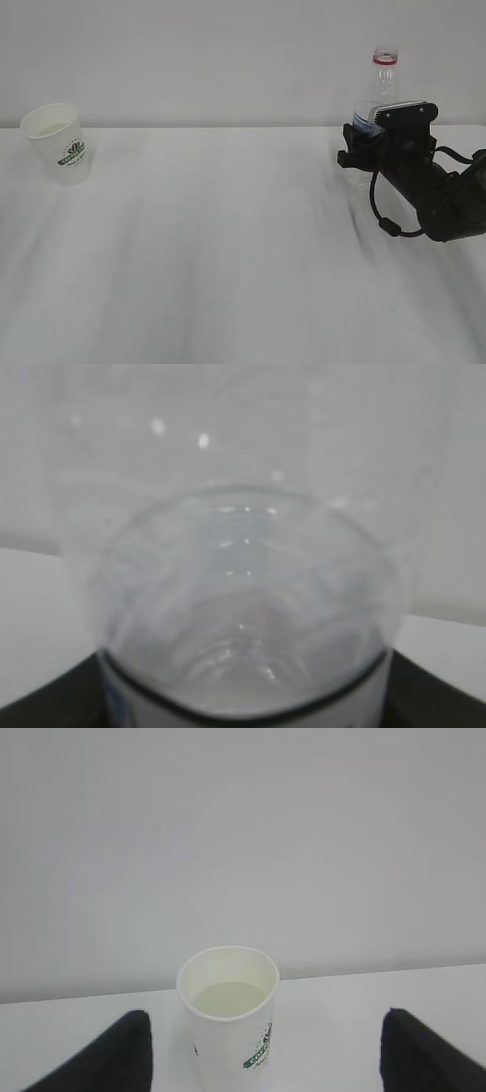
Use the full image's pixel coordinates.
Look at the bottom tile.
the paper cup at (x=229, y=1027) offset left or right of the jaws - 1 inch to the left
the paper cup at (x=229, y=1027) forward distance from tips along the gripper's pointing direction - 6 inches
